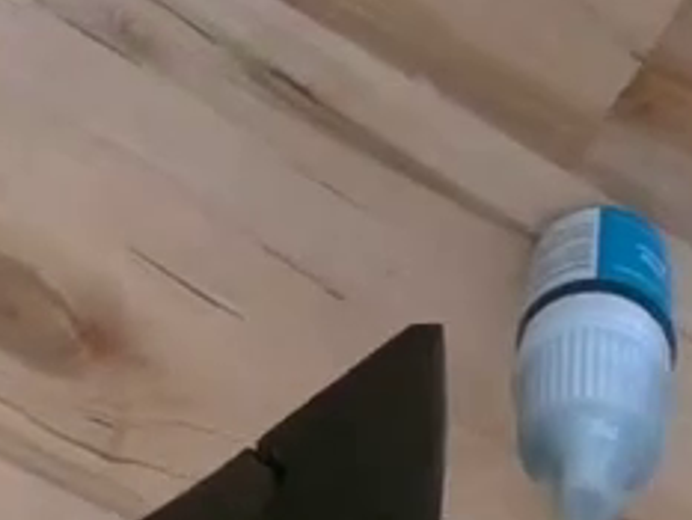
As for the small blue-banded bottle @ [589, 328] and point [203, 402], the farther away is point [203, 402].
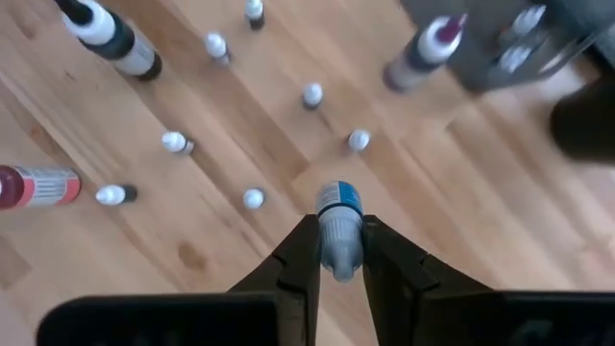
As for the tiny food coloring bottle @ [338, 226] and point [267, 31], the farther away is point [267, 31].
